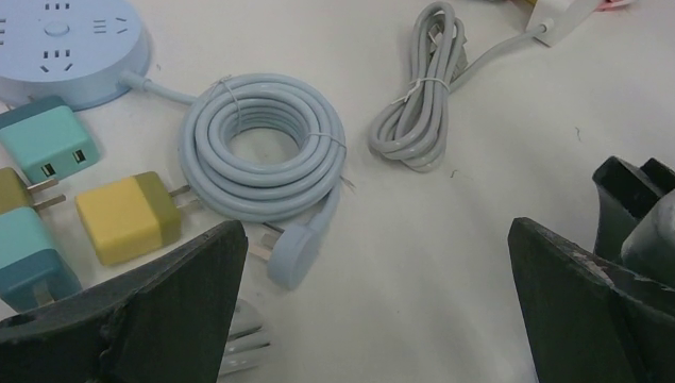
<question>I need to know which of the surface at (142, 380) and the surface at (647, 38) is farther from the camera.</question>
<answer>the surface at (647, 38)</answer>
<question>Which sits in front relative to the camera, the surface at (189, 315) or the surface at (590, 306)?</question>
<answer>the surface at (590, 306)</answer>
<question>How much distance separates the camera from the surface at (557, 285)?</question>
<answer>approximately 106 millimeters</answer>
